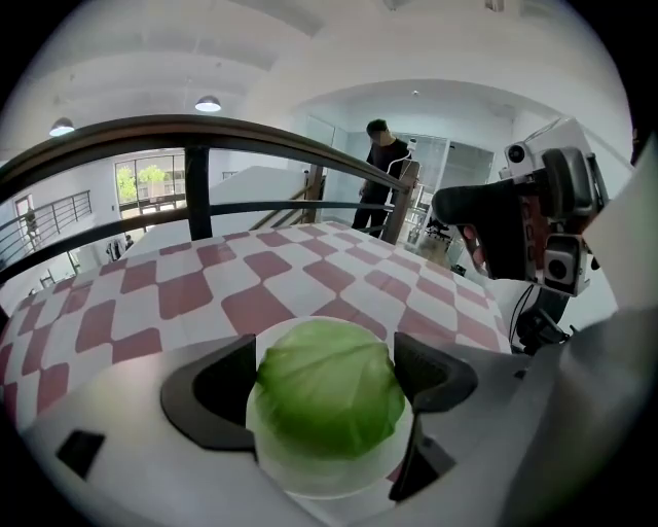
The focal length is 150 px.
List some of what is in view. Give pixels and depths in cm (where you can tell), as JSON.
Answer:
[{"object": "round green cabbage", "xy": [330, 380]}, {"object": "person", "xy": [385, 153], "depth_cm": 115.9}]

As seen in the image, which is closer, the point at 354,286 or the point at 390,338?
the point at 390,338

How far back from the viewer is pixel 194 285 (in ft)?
0.579

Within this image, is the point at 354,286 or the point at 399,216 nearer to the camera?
the point at 354,286

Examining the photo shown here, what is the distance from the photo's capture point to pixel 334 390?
0.075 meters

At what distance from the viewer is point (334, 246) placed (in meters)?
0.373

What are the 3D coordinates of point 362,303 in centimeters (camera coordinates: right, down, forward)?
(4.8, 5.8, 21.1)

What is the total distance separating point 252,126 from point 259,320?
444 millimetres

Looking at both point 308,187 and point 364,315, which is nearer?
point 364,315

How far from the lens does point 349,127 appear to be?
3012 millimetres

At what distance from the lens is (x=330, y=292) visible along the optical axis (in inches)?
8.68

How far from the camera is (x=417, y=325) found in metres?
0.182

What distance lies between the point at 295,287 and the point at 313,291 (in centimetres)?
2.6

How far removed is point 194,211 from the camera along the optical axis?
31.1 centimetres

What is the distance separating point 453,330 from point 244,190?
2036mm

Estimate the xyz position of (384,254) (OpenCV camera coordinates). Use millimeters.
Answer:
(138, -17, 372)

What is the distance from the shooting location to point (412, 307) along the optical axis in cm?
21.5

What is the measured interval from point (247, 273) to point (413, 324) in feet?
0.829
